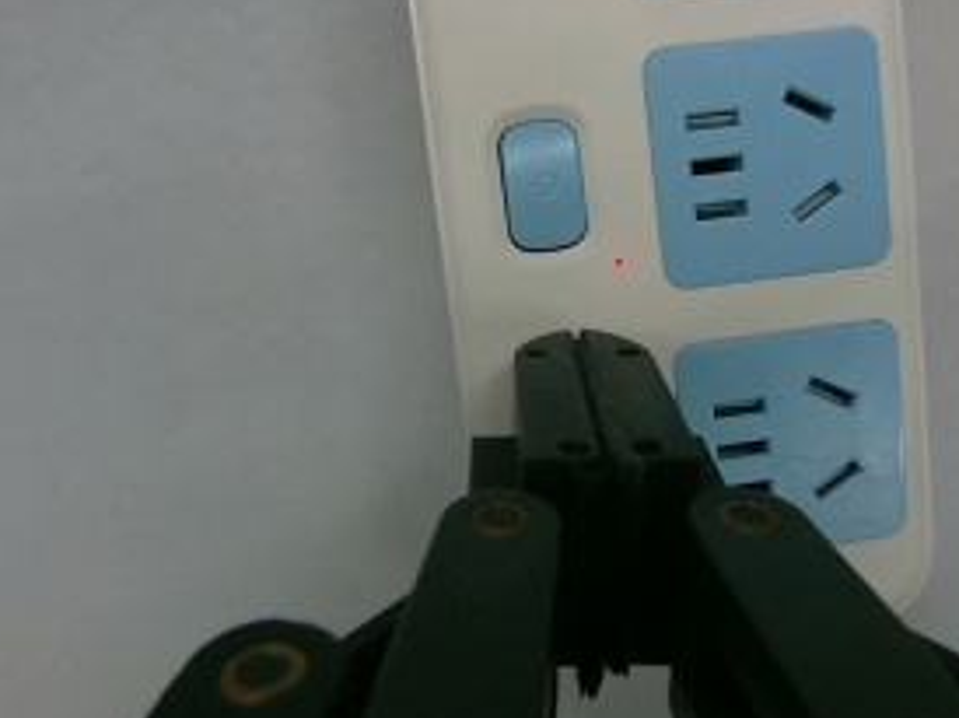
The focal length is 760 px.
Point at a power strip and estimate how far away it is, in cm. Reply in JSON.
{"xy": [680, 187], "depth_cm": 11.6}
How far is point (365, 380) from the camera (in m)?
0.137
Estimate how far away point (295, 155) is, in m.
0.132
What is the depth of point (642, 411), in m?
0.084
